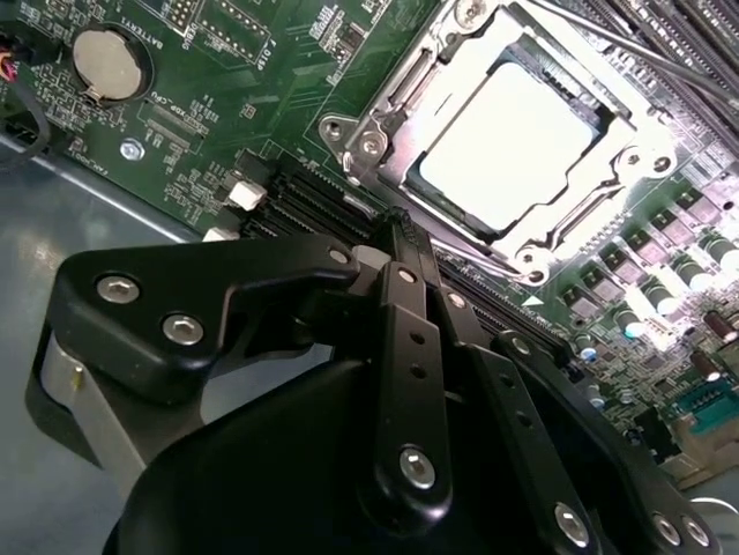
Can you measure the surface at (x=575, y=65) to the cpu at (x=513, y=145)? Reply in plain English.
Taking depth into account, the surface at (x=575, y=65) and the cpu at (x=513, y=145) are 1.1 inches apart.

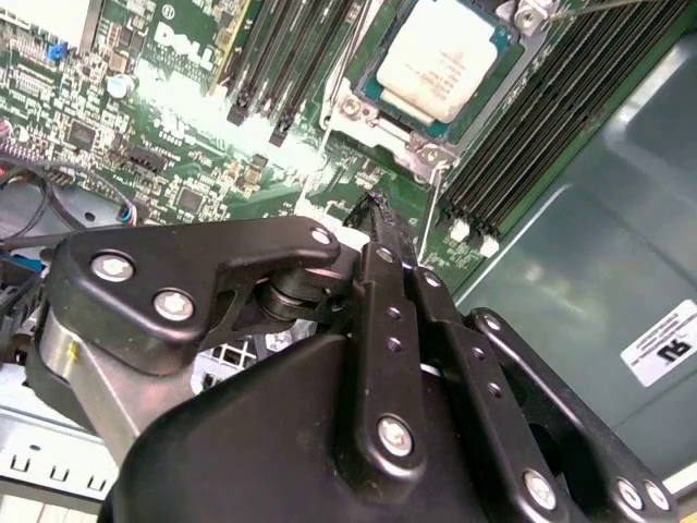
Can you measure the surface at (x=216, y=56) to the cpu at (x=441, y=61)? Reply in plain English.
Taking depth into account, the surface at (x=216, y=56) and the cpu at (x=441, y=61) are 4.0 inches apart.

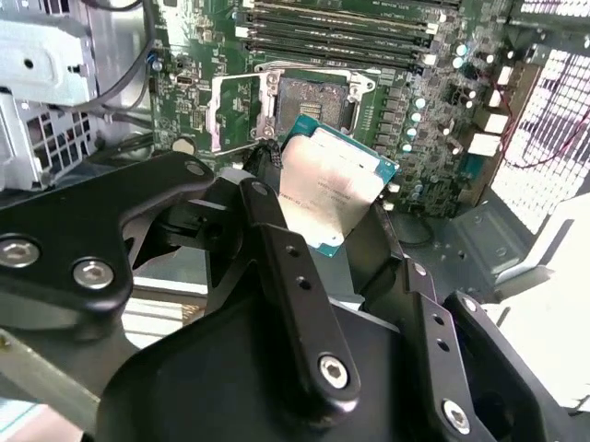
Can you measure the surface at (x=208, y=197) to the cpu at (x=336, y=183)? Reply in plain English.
Taking depth into account, the surface at (x=208, y=197) and the cpu at (x=336, y=183) are 2.4 inches apart.

